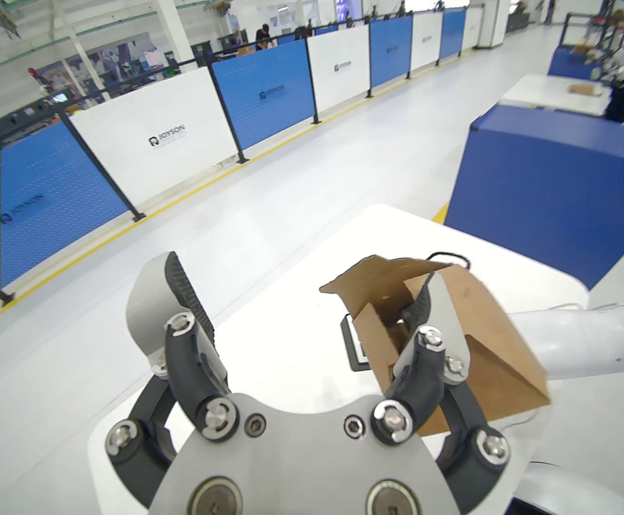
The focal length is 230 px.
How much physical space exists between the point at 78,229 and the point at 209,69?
2116 mm

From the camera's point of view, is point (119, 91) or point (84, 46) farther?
point (84, 46)

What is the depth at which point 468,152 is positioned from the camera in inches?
34.24

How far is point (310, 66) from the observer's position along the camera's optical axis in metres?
3.088

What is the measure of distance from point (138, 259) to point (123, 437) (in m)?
2.424

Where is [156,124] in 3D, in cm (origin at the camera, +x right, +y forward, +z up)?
(-148.1, 225.5, 139.7)

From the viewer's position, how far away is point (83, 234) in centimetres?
224.0

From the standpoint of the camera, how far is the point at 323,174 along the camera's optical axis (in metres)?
2.436

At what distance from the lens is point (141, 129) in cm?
218.9

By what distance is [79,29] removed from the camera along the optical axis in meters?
2.910

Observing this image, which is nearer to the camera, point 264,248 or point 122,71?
point 264,248

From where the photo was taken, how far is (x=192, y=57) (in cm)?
238.2

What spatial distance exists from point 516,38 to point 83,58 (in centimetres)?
906.5

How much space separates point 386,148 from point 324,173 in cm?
82.1

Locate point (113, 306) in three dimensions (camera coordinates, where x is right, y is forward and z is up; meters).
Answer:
(-1.433, 1.696, -0.323)

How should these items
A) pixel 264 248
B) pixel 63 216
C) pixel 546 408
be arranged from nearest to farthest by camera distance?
1. pixel 546 408
2. pixel 264 248
3. pixel 63 216

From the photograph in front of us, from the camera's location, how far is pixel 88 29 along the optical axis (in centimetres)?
294.3

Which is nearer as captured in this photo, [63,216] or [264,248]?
[264,248]

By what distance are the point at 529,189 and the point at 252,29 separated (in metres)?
5.622

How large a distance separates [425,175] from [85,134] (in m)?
3.073

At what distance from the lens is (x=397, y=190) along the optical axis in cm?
201.1

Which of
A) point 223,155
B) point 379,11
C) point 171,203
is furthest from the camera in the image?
point 379,11

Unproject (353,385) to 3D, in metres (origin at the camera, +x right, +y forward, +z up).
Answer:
(0.095, 0.436, -0.230)
